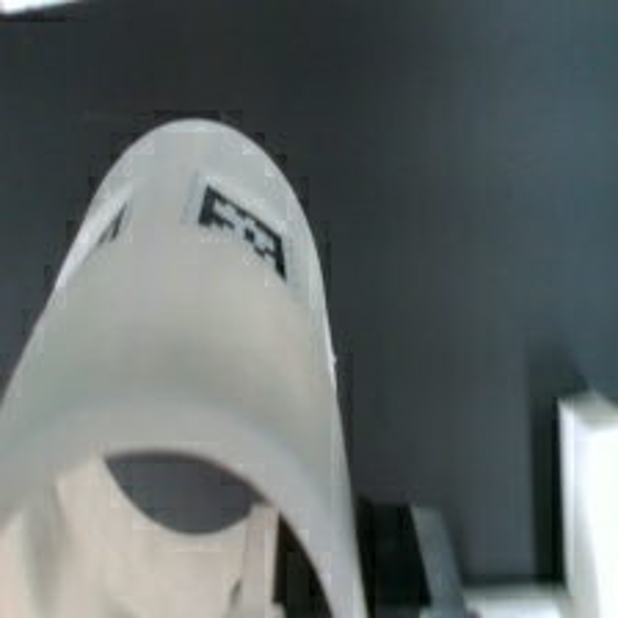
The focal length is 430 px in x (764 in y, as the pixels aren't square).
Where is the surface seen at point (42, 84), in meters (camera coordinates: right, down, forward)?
(-0.141, -0.065, 0.228)

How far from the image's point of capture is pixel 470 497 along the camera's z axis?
0.257 meters

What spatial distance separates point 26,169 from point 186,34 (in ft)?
0.308

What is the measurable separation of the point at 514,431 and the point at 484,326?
0.040 metres

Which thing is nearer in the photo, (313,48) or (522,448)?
(313,48)

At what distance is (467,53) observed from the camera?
236 millimetres

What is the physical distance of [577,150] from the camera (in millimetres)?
243

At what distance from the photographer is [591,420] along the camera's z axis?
0.228 meters

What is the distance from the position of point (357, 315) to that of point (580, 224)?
0.424 ft

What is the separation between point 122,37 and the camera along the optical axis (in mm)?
228

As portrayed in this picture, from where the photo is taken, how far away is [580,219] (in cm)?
24.6

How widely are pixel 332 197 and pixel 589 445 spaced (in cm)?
15.1

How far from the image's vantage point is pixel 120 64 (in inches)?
9.01

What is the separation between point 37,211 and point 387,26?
0.195 m

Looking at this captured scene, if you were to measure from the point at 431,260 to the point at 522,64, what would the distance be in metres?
0.076

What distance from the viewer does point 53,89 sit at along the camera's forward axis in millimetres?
228

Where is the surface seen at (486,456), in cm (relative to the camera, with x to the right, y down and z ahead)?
(10.1, 5.0, 25.5)

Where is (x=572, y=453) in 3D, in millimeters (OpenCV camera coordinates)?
(139, 45, 235)

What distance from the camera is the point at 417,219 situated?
24.2 centimetres

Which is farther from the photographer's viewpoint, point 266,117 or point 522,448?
point 522,448
